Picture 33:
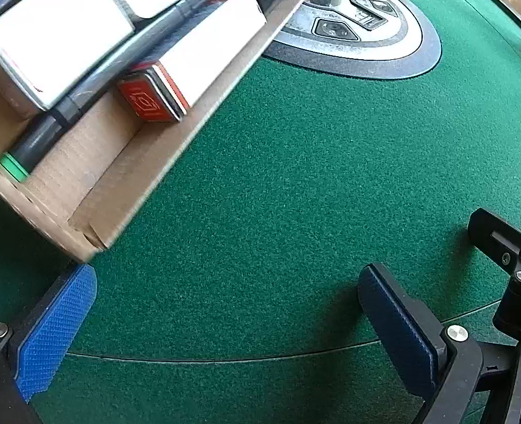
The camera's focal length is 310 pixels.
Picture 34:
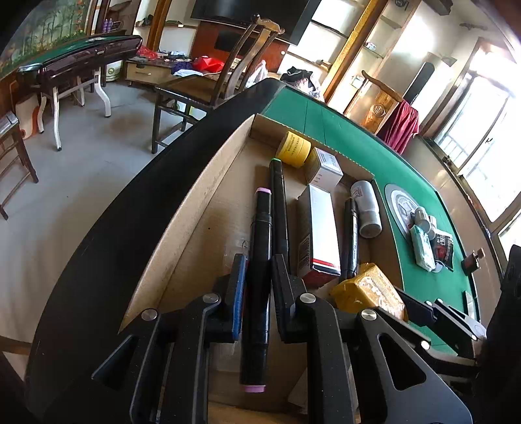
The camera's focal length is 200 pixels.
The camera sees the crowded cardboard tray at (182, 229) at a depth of thirteen centimetres.
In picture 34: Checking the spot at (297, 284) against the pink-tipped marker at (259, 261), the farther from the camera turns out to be the pink-tipped marker at (259, 261).
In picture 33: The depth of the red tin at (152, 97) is eleven centimetres.
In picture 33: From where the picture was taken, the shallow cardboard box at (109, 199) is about eleven centimetres away.
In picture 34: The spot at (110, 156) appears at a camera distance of one hundred six centimetres.
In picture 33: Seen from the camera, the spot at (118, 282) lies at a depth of eleven centimetres.
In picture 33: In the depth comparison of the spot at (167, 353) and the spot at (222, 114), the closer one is the spot at (167, 353).
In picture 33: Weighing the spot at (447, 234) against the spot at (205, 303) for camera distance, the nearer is the spot at (205, 303).
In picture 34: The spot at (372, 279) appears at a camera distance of thirteen centimetres.
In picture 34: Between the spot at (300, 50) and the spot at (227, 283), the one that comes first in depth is the spot at (227, 283).
